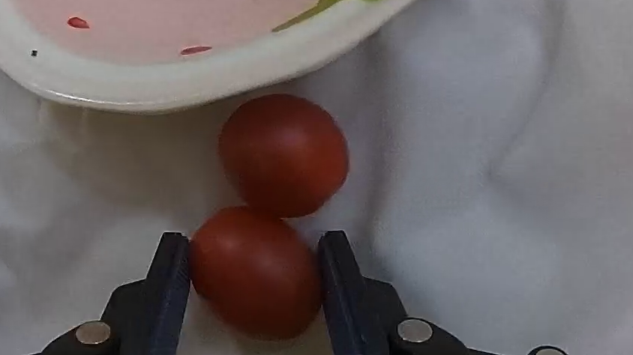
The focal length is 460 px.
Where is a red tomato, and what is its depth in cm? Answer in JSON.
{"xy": [282, 149], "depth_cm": 10.9}
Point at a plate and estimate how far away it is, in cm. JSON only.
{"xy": [112, 4], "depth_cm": 14.7}
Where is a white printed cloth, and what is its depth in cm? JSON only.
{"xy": [611, 146], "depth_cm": 9.0}
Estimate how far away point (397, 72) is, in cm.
11.8
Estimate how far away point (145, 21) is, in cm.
14.2
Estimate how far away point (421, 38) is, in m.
0.116
